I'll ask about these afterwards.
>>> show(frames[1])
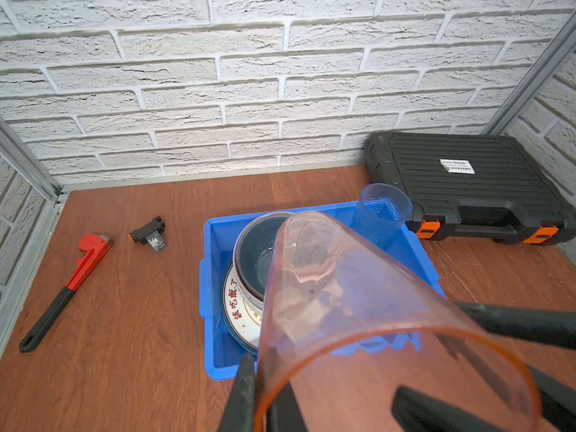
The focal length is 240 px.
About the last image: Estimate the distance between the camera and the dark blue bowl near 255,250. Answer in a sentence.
It's 38.2 cm away.
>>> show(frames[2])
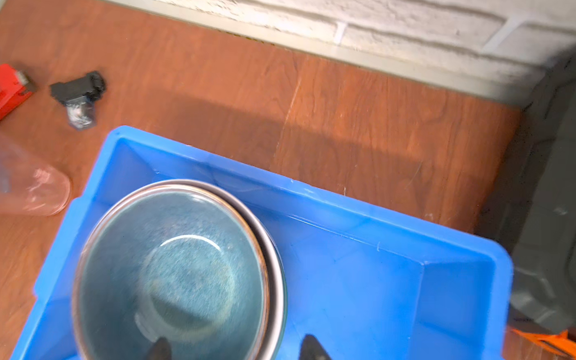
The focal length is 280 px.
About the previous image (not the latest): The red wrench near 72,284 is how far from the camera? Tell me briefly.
Looks like 42.4 cm.
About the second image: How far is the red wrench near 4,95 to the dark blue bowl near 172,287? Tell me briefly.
39.2 cm
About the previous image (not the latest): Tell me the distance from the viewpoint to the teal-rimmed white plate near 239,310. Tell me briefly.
Roughly 40.8 cm from the viewpoint.
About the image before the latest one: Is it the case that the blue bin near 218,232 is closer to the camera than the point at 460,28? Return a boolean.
true
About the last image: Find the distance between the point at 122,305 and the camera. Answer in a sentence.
The point at 122,305 sits about 19.7 cm away.
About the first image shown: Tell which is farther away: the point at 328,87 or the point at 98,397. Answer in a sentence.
My answer is the point at 328,87.
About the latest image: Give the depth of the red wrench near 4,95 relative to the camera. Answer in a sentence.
It's about 33.7 cm away.
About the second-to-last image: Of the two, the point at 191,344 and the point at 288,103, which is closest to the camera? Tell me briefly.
the point at 191,344
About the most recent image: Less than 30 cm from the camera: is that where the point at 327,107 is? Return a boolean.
false
